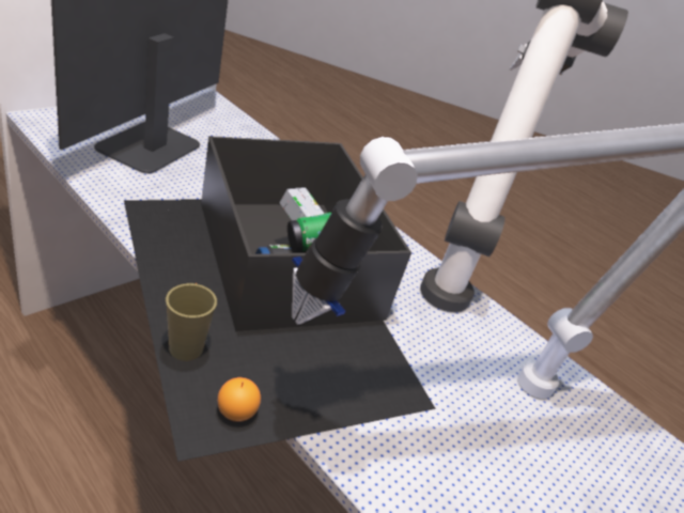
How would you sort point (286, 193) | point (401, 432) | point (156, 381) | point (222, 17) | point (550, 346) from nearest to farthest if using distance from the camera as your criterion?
1. point (401, 432)
2. point (550, 346)
3. point (286, 193)
4. point (222, 17)
5. point (156, 381)

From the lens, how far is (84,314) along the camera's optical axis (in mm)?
1905

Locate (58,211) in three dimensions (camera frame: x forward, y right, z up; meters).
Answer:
(1.711, -0.814, 0.130)

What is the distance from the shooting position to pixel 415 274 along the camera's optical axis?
1.318 m

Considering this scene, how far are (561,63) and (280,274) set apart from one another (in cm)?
60.3

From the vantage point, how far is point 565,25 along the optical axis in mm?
992

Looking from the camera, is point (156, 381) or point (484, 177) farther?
point (156, 381)

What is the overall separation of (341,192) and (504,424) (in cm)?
60.7

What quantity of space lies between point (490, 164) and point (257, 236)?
2.222 ft

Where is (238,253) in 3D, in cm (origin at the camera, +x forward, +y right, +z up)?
(101.6, -17.6, 0.5)

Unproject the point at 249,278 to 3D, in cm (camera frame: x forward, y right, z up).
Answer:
(98.4, -15.3, -3.6)

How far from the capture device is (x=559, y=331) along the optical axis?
1026mm

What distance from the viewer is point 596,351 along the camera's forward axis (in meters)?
2.375

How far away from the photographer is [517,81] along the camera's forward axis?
3.458ft

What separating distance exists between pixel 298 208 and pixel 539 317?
162.3 centimetres

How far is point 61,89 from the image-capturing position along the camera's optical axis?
1.130 metres

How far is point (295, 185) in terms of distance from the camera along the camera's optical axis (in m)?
1.382

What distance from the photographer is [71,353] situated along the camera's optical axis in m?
1.775

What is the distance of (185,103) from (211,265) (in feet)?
2.403

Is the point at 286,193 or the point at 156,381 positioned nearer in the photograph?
the point at 286,193

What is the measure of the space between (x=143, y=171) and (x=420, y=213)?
1.748 m

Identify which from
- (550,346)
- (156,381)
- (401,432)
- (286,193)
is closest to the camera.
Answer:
(401,432)
